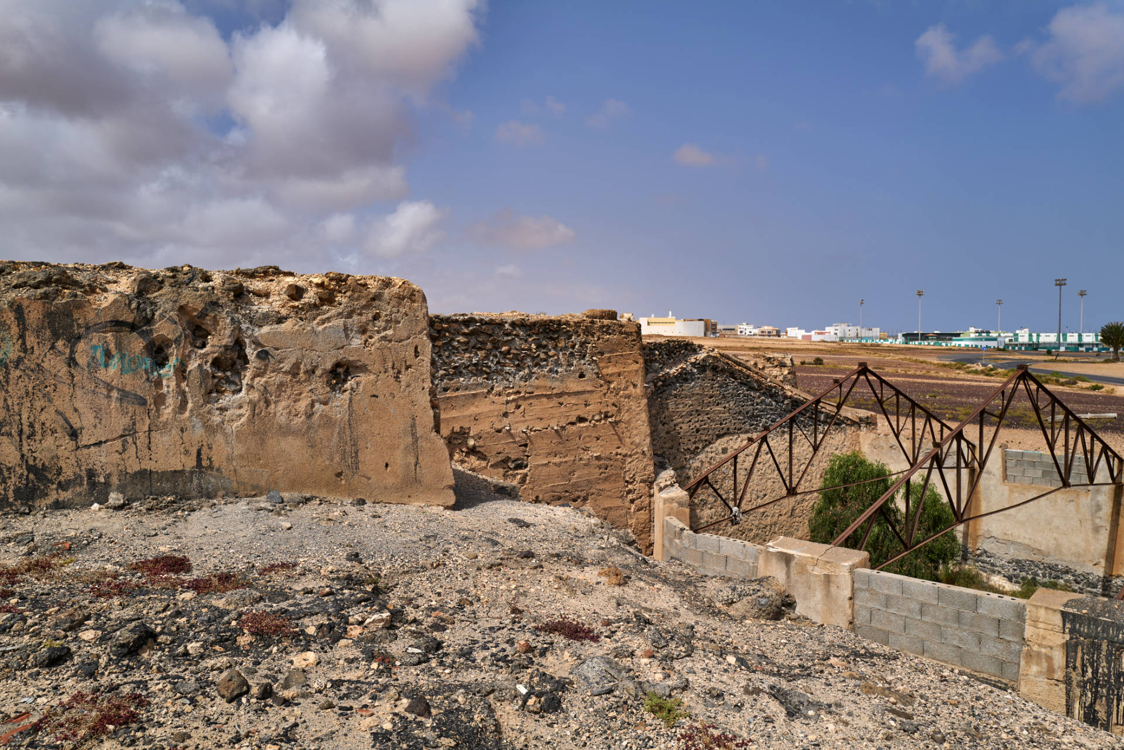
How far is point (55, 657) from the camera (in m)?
3.55
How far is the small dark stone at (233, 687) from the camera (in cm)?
349.8
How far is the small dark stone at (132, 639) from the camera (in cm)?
378.5
